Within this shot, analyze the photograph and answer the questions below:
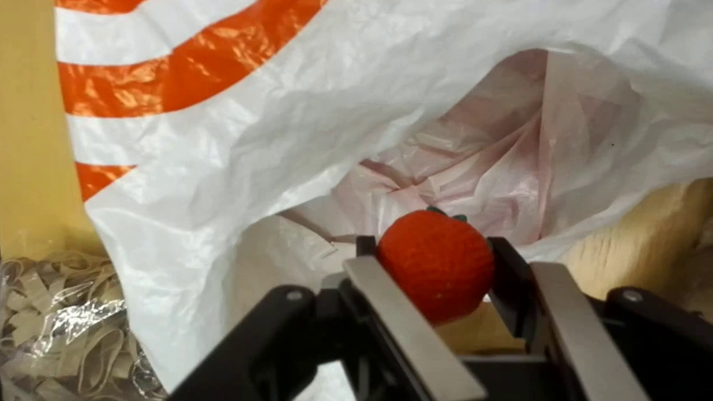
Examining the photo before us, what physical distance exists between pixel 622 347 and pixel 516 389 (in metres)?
0.043

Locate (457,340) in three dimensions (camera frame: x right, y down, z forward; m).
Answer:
(0.076, 0.105, 0.318)

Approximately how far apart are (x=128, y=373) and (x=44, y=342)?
0.087 metres

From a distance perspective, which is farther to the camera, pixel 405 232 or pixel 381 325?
pixel 405 232

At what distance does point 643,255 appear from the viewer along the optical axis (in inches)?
10.58

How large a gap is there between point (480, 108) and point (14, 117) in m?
0.456

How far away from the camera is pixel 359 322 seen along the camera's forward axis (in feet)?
0.345

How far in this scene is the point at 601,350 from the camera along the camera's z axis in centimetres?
8.9

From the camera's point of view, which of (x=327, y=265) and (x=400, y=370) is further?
(x=327, y=265)

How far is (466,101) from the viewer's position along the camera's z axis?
27.9 centimetres

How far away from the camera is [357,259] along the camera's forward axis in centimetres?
13.2

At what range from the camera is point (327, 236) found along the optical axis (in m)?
0.313

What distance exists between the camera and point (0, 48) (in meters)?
0.421

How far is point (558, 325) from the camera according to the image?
9.9cm

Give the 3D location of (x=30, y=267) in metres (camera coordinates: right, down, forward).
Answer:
(-0.296, 0.061, 0.384)

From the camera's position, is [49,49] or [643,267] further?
[49,49]

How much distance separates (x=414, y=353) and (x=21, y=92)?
19.75 inches
